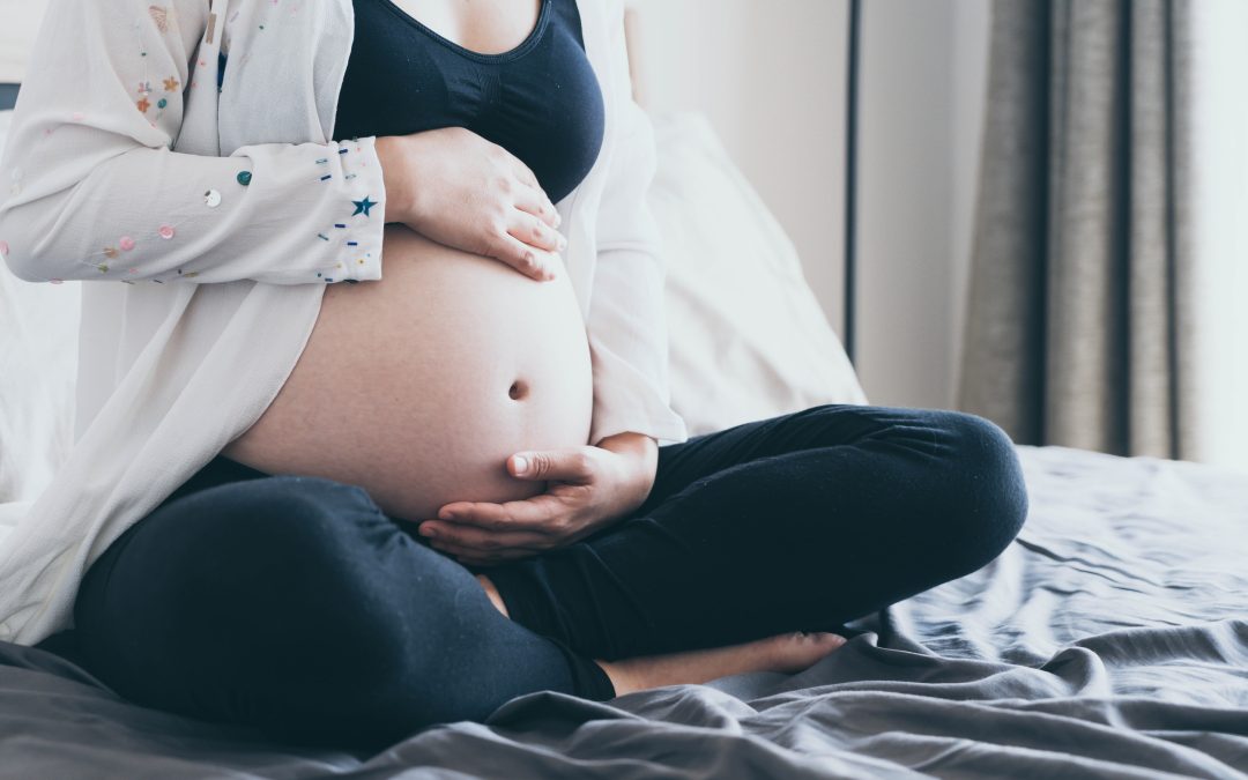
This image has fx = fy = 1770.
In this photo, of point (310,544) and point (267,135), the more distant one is point (267,135).
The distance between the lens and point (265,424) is 113.8cm.
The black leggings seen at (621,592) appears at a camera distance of 113.7cm.
